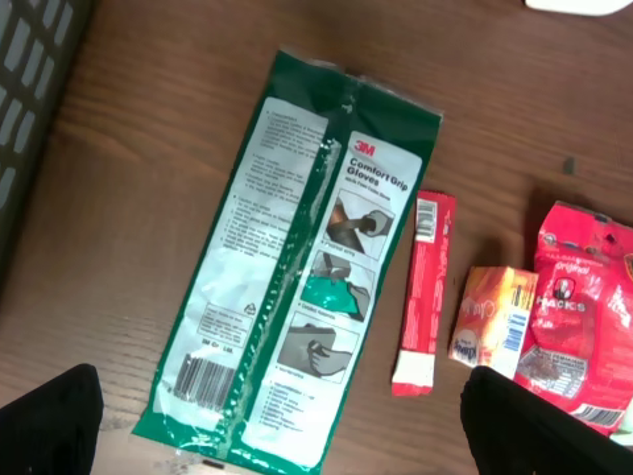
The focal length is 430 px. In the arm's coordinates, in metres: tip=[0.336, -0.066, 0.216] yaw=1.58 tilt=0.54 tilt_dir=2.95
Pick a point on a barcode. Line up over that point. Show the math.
Barcode: at (203, 381)
Going straight down, the gripper lands at: (241, 306)
Gap right in the picture ~ -0.025 m
Gap up in the picture ~ -0.053 m
Picture right, in the arm's axes = (cos(yaw), sin(yaw)) = (cos(1.58), sin(1.58)) = (-0.009, 1.000)
Picture up, in the arm's axes = (-sin(yaw), cos(yaw)) = (-1.000, -0.009)
Move = gap right * picture right + gap up * picture up = -0.025 * (-0.009, 1.000) + (-0.053) * (-1.000, -0.009) = (0.053, -0.025) m
Target = tip + move = (0.336, -0.066) + (0.053, -0.025) = (0.389, -0.091) m
Length of the move = sqrt(0.053**2 + (-0.025)**2) = 0.059 m
Lined up to begin with (within 0.02 m)? 0.059 >= 0.02, so no
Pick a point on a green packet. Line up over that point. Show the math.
Green packet: at (263, 354)
Going straight down, the gripper lands at: (241, 306)
Gap right in the picture ~ 0.016 m
Gap up in the picture ~ -0.034 m
Picture right, in the arm's axes = (cos(yaw), sin(yaw)) = (cos(1.58), sin(1.58)) = (-0.009, 1.000)
Picture up, in the arm's axes = (-sin(yaw), cos(yaw)) = (-1.000, -0.009)
Move = gap right * picture right + gap up * picture up = 0.016 * (-0.009, 1.000) + (-0.034) * (-1.000, -0.009) = (0.034, 0.016) m
Target = tip + move = (0.336, -0.066) + (0.034, 0.016) = (0.370, -0.050) m
Length of the move = sqrt(0.034**2 + 0.016**2) = 0.038 m
Lined up to begin with (within 0.02 m)? 0.038 >= 0.02, so no
